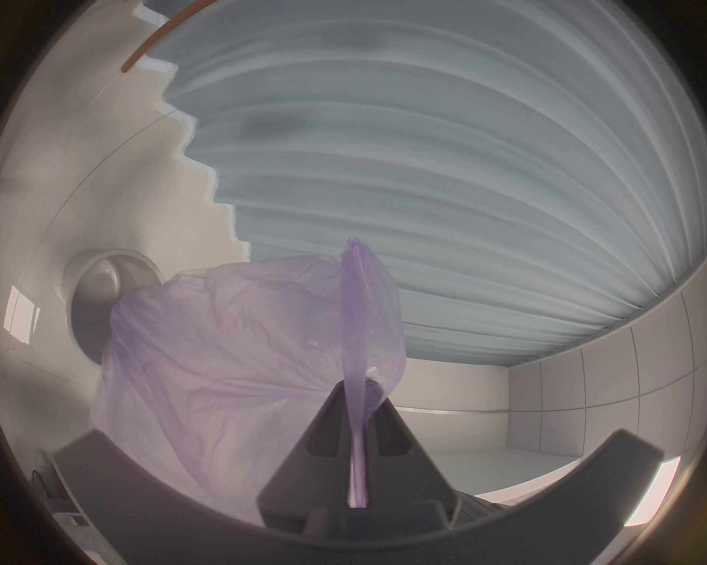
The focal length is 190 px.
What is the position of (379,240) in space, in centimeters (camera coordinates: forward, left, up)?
(71.9, -10.4, 16.2)

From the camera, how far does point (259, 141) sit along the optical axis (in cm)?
38.6

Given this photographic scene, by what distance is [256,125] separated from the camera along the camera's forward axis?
0.392 metres

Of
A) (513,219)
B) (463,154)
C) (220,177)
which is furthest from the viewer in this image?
(220,177)

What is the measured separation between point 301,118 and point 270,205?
295 millimetres

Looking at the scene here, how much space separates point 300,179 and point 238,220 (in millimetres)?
395

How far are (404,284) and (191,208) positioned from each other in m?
0.934

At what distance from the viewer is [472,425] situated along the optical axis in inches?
65.42

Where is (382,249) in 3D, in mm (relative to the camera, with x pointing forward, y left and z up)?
(729, -116, 131)

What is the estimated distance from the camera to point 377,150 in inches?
14.77

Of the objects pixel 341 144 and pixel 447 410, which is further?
pixel 447 410

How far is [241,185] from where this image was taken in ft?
1.916

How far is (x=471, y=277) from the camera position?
728 mm

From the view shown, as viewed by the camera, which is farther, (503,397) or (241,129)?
(503,397)

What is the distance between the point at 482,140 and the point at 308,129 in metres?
0.426

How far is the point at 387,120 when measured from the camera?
14.37 inches

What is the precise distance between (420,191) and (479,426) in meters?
2.595

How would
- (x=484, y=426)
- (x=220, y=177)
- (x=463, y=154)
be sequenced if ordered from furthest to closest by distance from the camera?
(x=484, y=426)
(x=220, y=177)
(x=463, y=154)

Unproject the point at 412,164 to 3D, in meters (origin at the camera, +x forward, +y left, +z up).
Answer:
(0.383, -0.137, 0.272)

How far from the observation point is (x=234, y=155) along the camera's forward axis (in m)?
0.442

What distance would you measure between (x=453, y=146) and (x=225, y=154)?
616 mm

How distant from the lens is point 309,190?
22.47 inches
